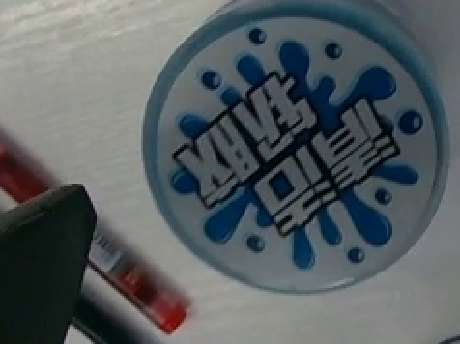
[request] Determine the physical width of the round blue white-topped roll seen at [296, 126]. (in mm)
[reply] ~64 mm.
